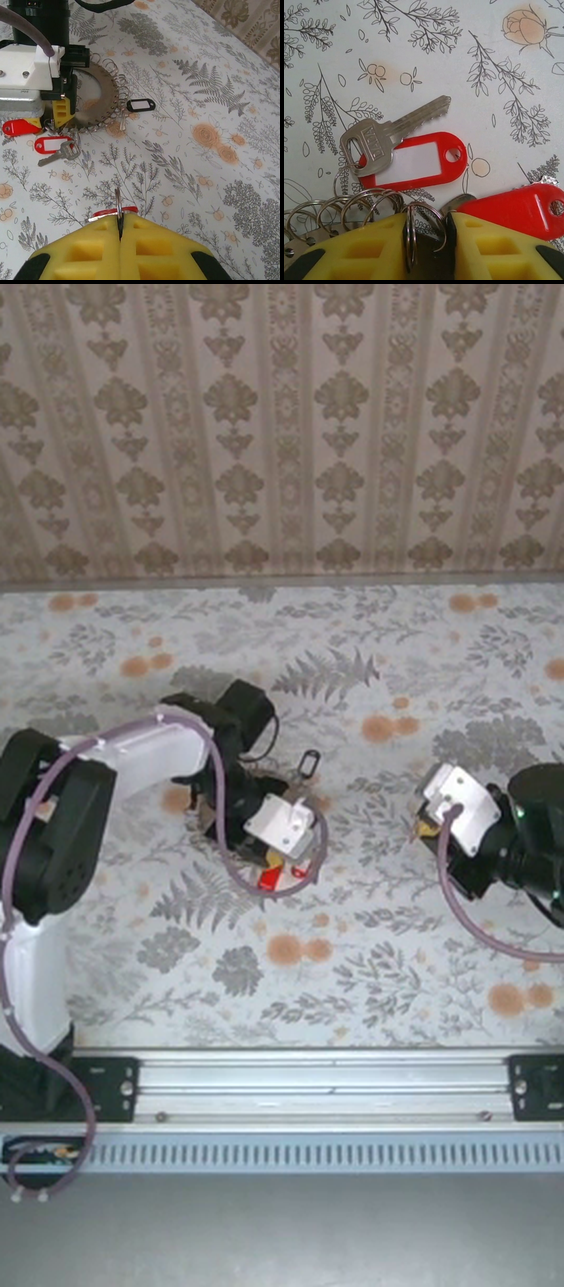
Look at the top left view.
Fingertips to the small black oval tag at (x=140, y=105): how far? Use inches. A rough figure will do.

The small black oval tag at (x=140, y=105) is 11in away.

